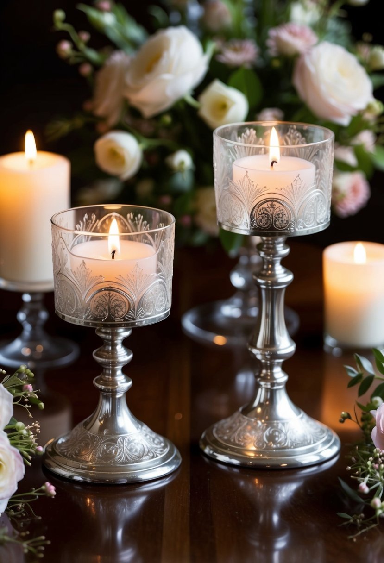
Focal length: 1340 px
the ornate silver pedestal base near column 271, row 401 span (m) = 0.157
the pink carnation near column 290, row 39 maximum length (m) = 0.044
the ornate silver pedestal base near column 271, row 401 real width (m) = 0.089
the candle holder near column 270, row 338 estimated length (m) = 0.231
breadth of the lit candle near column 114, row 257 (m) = 0.053
